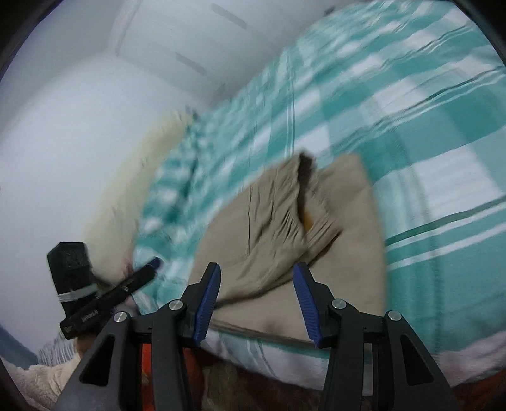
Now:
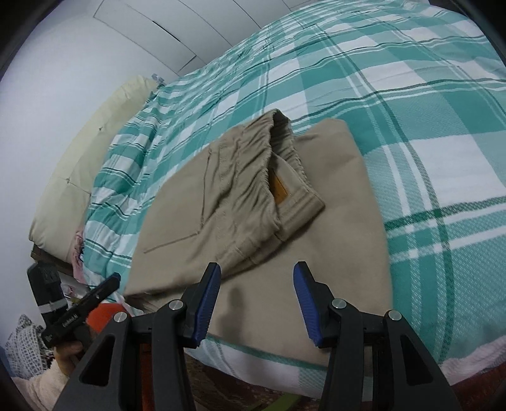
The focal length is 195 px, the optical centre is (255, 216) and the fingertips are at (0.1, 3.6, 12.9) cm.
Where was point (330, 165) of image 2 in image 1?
[346, 195]
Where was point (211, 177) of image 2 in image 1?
[254, 211]
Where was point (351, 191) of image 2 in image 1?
[360, 217]
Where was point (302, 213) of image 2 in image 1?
[324, 237]
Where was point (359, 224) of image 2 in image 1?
[363, 243]
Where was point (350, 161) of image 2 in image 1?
[361, 191]
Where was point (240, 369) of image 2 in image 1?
[277, 366]
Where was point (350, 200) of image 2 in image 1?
[359, 224]
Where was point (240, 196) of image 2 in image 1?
[278, 227]
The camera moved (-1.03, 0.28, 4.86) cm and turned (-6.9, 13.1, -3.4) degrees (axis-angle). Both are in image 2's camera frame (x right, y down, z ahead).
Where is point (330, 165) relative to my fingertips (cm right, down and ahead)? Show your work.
In image 1: (346, 195)
Lens distortion: too large to triangulate
Depth by eye ≈ 13.9 cm
Right of the camera ≈ 5.8 cm
Down from the camera ≈ -3.9 cm
From the fingertips = (right, down, depth) − fingertips = (5.8, -3.9, 13.9) − (0.1, 3.6, 12.9) = (5.7, -7.5, 1.0) cm
Is that point where the fingertips would close? no
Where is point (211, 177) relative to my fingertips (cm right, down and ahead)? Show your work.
In image 1: (254, 211)
Lens distortion: small
Without the rotation = (254, 211) rotated by (6.9, -13.1, 3.4) degrees = (209, 185)
Shift in y = 185 − 177 = 8 px, too small to triangulate
Depth by eye ≈ 19.0 cm
Right of the camera ≈ -4.4 cm
Down from the camera ≈ -3.9 cm
From the fingertips = (right, down, depth) − fingertips = (-4.4, -3.9, 19.0) − (0.1, 3.6, 12.9) = (-4.5, -7.5, 6.1) cm
Is that point where the fingertips would close? no
